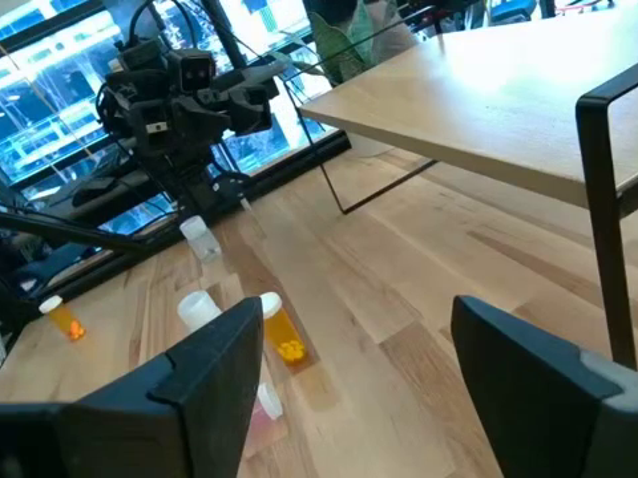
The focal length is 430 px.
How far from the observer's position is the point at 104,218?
3.397 feet

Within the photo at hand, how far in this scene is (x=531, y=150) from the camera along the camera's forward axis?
185 mm

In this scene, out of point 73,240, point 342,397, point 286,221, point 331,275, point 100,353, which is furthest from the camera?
point 73,240

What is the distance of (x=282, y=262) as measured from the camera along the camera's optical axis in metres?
0.52

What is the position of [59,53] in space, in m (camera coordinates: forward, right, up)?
(2.815, -1.708, 1.220)

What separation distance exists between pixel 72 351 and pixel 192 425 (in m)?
0.59

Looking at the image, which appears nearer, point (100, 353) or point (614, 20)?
point (614, 20)

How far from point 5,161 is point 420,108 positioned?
3684mm

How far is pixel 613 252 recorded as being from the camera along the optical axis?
153mm

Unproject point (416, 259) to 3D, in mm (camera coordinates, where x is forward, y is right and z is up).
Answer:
(413, 94, -20)

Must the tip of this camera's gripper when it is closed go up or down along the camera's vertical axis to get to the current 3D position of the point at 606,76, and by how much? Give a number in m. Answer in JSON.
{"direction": "up", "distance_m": 0.105}

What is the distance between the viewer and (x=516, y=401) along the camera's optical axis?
77mm

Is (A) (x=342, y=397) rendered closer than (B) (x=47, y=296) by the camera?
Yes

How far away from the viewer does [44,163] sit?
10.281 ft

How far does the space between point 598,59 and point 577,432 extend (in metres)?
0.26

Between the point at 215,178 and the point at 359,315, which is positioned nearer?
the point at 359,315

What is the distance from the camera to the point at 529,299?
12.39 inches

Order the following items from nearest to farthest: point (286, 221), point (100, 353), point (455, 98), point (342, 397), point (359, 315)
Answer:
point (455, 98)
point (342, 397)
point (359, 315)
point (100, 353)
point (286, 221)

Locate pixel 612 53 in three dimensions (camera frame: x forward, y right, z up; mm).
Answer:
(245, 170, 108)

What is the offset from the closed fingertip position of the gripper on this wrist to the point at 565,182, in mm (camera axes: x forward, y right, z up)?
(50, 81, 40)

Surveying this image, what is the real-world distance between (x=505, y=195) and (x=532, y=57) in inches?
6.74

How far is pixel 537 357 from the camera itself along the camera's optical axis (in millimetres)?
71

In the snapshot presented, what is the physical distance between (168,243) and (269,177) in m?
0.21

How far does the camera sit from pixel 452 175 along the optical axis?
52.4cm

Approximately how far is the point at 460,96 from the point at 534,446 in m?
0.26

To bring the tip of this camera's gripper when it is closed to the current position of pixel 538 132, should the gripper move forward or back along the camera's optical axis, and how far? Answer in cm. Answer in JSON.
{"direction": "forward", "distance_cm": 9.0}

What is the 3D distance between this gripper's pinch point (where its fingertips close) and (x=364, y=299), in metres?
0.29
